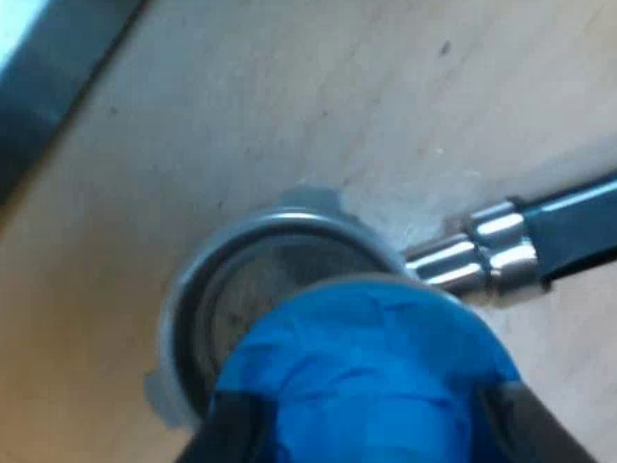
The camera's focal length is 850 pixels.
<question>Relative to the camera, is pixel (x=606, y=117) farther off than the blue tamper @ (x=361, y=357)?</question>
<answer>yep</answer>
